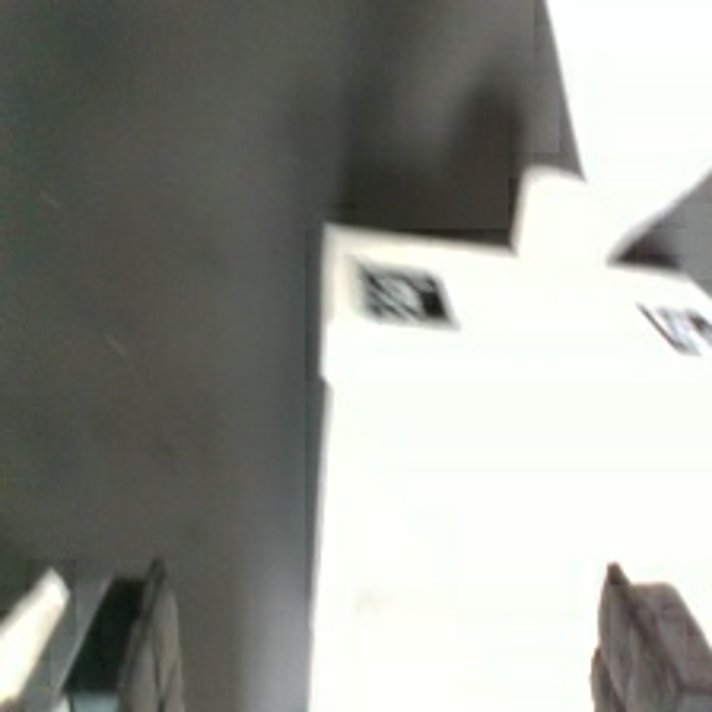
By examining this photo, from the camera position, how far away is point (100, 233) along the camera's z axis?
13.8cm

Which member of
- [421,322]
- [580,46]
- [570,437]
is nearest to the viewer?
[421,322]

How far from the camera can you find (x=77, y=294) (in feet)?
0.47

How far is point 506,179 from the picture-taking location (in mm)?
145

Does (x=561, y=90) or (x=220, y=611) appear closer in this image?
(x=561, y=90)

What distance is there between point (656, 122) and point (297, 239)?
0.10 m

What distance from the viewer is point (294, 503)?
164 millimetres

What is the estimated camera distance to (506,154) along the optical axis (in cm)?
14.3

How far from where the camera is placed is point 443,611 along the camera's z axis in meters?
0.18

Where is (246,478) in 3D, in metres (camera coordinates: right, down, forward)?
(-0.037, 0.023, 0.161)

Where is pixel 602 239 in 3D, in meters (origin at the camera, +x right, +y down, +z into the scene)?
(0.072, -0.019, 0.151)

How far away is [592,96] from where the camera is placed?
5.54 inches

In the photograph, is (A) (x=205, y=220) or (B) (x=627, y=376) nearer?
(B) (x=627, y=376)

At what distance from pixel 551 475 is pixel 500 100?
0.240 ft

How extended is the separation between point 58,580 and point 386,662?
11.0 centimetres

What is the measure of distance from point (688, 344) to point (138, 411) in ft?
0.50

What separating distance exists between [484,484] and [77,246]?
5.08 inches

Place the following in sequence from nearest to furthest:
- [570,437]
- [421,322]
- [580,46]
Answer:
[421,322], [580,46], [570,437]

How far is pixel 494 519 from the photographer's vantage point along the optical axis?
0.17 m

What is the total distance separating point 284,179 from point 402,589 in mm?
89

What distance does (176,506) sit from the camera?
0.527ft

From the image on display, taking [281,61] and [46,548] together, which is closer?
[281,61]

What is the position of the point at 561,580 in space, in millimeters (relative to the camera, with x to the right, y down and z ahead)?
(71, 46, 179)
